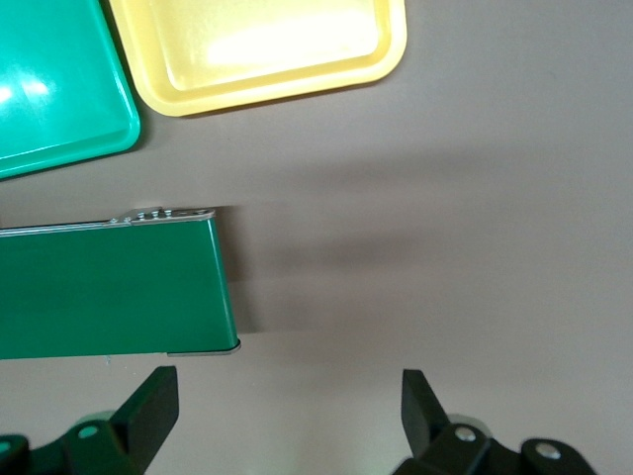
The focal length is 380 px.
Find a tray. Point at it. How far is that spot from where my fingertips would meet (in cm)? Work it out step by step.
Where the fingertips would meet: at (293, 378), depth ≈ 16.4 cm
Tray: at (201, 54), depth ≈ 38.7 cm
Forward = object depth - fingertip depth = 38.7 - 16.4 = 22.3 cm
Right of the fingertips ≈ -10.9 cm
Down from the fingertips ≈ -24.7 cm
Straight-line distance = √(forward² + right² + down²) = √(22.3² + (-10.9)² + (-24.7)²) = 35.0 cm
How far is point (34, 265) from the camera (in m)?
0.404
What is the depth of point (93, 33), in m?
0.387
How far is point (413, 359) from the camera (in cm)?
49.2
